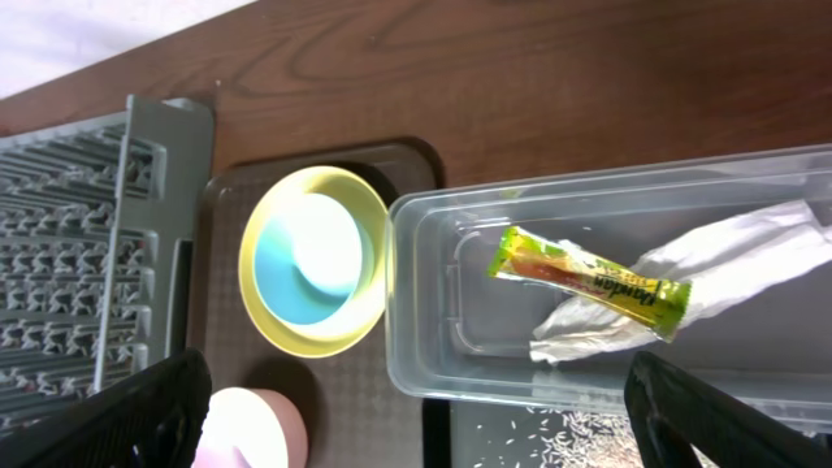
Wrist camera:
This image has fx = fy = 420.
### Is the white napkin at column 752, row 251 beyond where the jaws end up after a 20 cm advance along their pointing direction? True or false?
false

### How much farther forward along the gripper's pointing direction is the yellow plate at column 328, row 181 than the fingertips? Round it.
about 33 cm

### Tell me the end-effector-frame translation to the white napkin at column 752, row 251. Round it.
right 22 cm / down 5 cm / forward 17 cm

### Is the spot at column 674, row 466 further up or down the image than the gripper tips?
down

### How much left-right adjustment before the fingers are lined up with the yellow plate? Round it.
left 9 cm

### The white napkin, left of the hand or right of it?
right

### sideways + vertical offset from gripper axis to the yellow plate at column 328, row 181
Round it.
left 9 cm / down 6 cm

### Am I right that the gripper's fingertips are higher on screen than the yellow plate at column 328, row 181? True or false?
false

